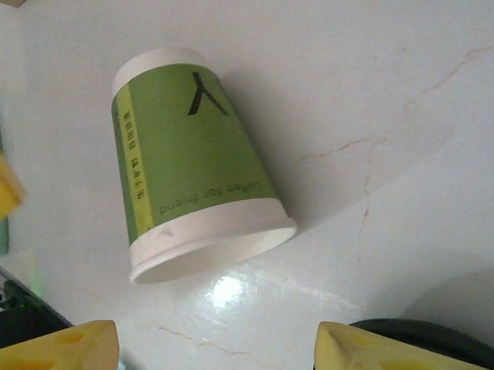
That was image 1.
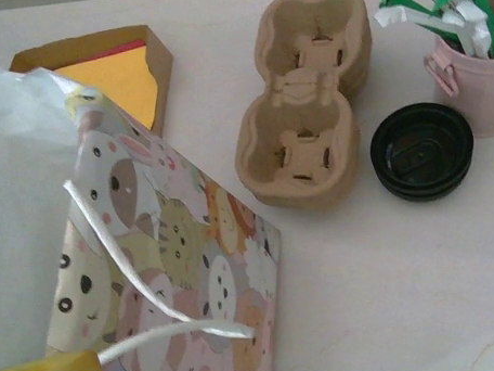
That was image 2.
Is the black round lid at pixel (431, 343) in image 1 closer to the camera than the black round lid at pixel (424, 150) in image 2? Yes.
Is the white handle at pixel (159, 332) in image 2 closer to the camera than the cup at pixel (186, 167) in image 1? No.
